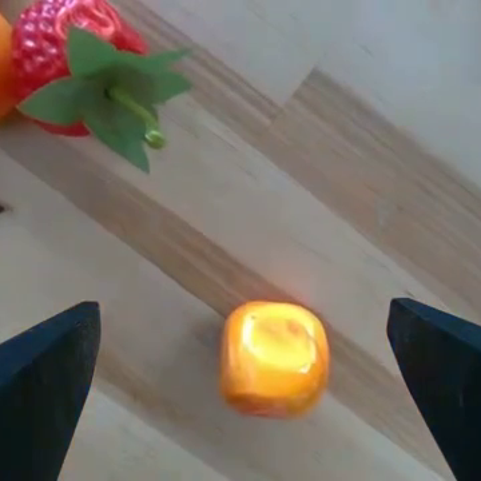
<question>Say which is more distant from the camera: the strawberry or the small orange fruit.</question>
<answer>The small orange fruit.</answer>
<question>I'd like to know the width of the small orange fruit.</question>
<answer>27 millimetres.</answer>
<question>Measure how far the strawberry at pixel [76, 48] and the small orange fruit at pixel [274, 357] are from each other.</question>
<answer>81 millimetres.</answer>
